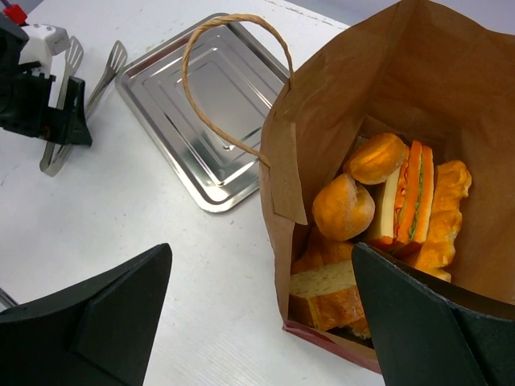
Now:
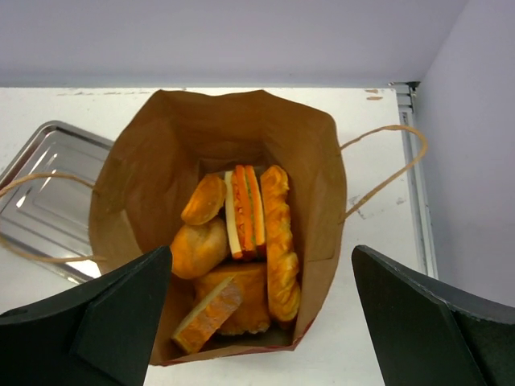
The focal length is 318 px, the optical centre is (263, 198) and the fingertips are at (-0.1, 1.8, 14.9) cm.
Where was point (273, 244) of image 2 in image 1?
[431, 250]
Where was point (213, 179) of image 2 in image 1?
[395, 141]
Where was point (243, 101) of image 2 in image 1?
[510, 56]
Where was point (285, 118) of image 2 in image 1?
out of view
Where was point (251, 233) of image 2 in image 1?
[410, 224]
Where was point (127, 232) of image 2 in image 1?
[292, 150]
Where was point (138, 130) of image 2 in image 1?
[361, 37]
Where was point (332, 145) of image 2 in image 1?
out of view
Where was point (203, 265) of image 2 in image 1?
[351, 231]
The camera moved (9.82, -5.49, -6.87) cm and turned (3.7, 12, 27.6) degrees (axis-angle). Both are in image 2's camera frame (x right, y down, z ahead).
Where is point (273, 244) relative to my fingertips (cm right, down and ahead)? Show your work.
Match in image 1: (431, 250)
Lens distortion: small
Without the rotation = (431, 250) rotated by (-3.7, -12, -27.6) degrees = (365, 203)
Disparity in x = 365 − 273 = 92 px
Pixels from centre = 365 − 263 = 102 px
Depth = (focal length × move right − pixels from centre × move ahead) / disparity = (318 × 9.82 − 102 × (-6.87)) / 92 = (3122.76 − (-700.74)) / 92 = 3823.5 / 92 = 41.6 cm
Right of the camera = (x − centre x) × depth / focal length = (273 − 263) × 41.6 / 318 = 1.3 cm
Down from the camera = (y − centre y) × depth / focal length = (244 − 198) × 41.6 / 318 = 6.0 cm
From the fingertips = (right, down, depth) − fingertips = (1.3, 6.0, 41.6) − (-0.1, 1.8, 14.9) = (1.4, 4.2, 26.7) cm
Between the fingers? no
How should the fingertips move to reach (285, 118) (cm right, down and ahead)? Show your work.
Match in image 1: out of view, so can't triangulate
Depth by eye ≈ 38.3 cm
Right of the camera = (x − centre x) × depth / focal length = (285 − 263) × 38.3 / 318 = 2.6 cm
Down from the camera = (y − centre y) × depth / focal length = (118 − 198) × 38.3 / 318 = -9.6 cm
From the fingertips = (right, down, depth) − fingertips = (2.6, -9.6, 38.3) − (-0.1, 1.8, 14.9) = (2.7, -11.4, 23.4) cm
Between the fingers? no
